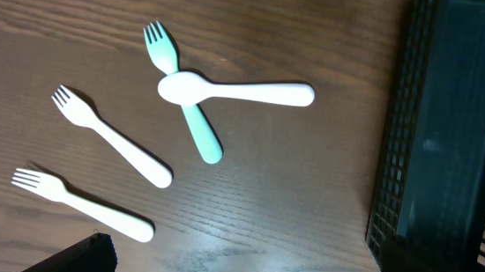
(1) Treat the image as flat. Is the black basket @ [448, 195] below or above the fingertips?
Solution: The black basket @ [448, 195] appears above the fingertips in the image.
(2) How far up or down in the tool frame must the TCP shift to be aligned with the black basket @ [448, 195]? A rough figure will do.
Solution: Go 0.10m down.
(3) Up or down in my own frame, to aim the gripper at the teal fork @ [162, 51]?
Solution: Move the gripper up.
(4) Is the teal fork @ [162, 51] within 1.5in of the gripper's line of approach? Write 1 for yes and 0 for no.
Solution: 0
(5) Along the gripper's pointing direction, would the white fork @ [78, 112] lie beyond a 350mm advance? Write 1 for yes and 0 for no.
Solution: 0
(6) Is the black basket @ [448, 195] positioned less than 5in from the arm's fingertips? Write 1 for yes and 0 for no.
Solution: 0
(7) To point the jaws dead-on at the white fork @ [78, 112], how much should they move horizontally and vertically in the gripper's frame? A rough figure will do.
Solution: You'd move 0.18m left and 0.03m down.
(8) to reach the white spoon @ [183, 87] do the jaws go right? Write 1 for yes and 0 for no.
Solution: 0
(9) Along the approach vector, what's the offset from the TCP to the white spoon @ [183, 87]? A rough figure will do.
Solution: The white spoon @ [183, 87] is 0.22m ahead.
